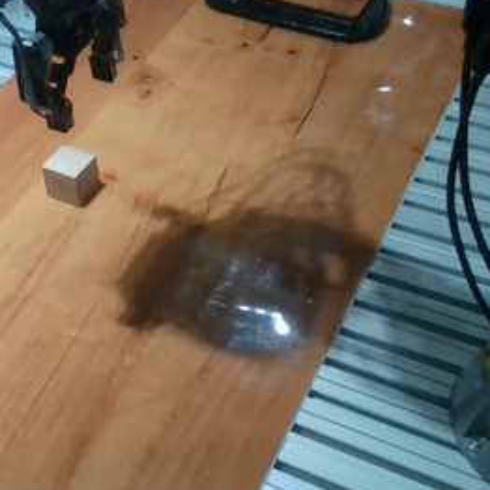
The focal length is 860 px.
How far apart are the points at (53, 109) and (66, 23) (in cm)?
7.8
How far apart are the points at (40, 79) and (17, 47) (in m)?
0.032
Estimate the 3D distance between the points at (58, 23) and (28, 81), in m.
0.056
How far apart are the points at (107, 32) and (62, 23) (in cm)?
7.0
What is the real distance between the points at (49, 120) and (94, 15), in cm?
10.4
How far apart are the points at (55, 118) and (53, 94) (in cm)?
2.7
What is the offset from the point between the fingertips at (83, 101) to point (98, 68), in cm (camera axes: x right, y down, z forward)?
1.3, -3.8, 2.0
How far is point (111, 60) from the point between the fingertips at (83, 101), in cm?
5.0
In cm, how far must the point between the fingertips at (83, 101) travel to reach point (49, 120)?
5.8
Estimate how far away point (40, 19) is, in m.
0.743
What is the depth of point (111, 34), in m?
0.830
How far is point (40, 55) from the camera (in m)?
0.734
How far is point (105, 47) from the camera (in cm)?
84.4
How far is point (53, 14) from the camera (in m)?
0.734
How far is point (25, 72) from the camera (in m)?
0.749
